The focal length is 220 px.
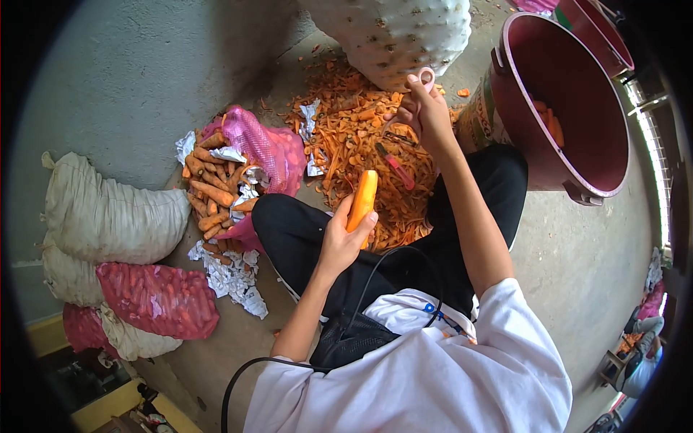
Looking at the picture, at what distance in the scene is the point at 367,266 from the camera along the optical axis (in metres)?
0.420

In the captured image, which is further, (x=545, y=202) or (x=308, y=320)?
(x=545, y=202)

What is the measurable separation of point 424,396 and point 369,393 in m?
0.071

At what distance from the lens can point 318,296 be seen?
0.326 meters

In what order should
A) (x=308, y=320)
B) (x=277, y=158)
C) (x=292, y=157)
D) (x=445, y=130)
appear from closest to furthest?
1. (x=445, y=130)
2. (x=308, y=320)
3. (x=277, y=158)
4. (x=292, y=157)

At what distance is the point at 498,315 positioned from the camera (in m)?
0.214

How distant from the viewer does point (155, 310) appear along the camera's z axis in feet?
2.062

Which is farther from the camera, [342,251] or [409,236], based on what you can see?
[409,236]

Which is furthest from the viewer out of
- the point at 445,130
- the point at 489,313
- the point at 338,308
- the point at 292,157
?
the point at 292,157

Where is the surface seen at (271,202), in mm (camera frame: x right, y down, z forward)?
(-161, -31, 447)

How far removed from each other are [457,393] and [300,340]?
0.255 m

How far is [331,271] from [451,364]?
8.33 inches

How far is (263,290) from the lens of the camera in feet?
2.973

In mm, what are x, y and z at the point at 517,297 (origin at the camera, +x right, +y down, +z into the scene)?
(223, 106, 214)

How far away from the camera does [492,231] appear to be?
0.268m

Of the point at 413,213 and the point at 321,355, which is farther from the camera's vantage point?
the point at 413,213

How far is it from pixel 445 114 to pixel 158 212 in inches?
43.77

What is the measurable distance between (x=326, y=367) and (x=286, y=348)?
7.5 cm

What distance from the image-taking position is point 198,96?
2.413 ft

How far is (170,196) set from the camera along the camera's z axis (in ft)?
2.766

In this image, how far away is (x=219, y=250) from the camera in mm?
913

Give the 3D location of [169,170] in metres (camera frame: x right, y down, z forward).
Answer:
(-1.046, -0.272, 0.970)

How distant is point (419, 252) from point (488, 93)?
390mm
